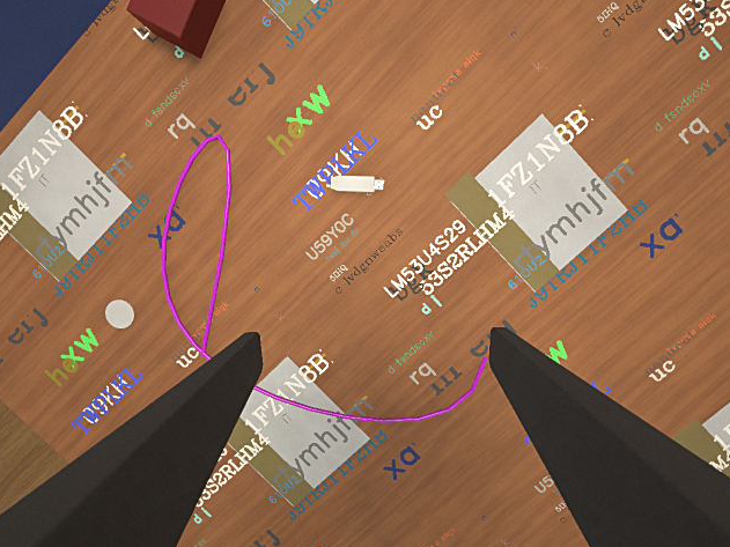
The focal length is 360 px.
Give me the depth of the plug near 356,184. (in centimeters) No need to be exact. It's about 27 centimeters away.
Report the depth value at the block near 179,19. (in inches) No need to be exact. That's 9 inches.
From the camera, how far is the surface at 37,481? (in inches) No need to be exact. It's roughly 46 inches from the lens.
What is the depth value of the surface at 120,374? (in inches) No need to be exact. Somewhere near 12 inches.
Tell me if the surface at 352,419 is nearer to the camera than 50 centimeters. yes
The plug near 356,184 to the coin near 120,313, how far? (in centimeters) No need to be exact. Close to 22 centimeters.
